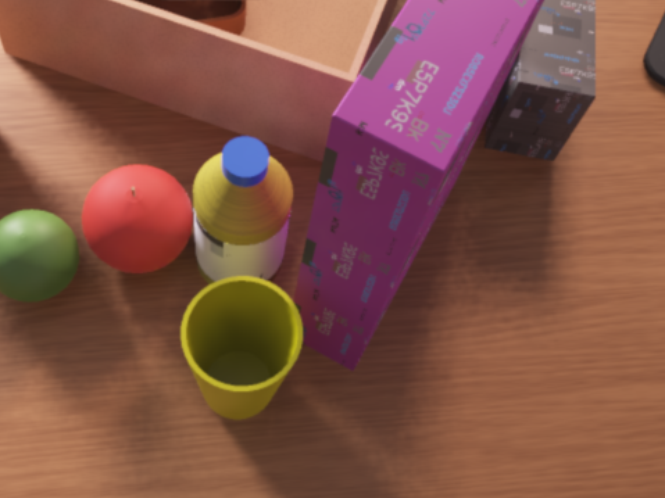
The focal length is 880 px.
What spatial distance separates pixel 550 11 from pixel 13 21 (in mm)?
437

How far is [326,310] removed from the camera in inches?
23.26

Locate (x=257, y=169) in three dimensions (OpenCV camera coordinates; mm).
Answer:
(-47, -50, 553)

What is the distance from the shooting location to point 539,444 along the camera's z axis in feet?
2.15

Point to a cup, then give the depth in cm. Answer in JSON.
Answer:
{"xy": [240, 343], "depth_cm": 64.3}

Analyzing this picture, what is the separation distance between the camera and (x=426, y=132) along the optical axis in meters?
0.40

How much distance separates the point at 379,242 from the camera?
1.565ft

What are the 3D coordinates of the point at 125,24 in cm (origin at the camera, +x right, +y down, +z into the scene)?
(-15.6, -17.0, 65.6)

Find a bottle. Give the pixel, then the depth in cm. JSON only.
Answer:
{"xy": [242, 212], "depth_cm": 57.4}

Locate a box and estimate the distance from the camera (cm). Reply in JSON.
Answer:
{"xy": [551, 68], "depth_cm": 68.4}

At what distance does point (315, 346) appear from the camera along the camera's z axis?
0.66 metres

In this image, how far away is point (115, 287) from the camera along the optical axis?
669 millimetres

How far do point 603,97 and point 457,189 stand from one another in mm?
179

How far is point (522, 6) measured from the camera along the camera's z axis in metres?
0.44

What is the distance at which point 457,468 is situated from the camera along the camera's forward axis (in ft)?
2.10
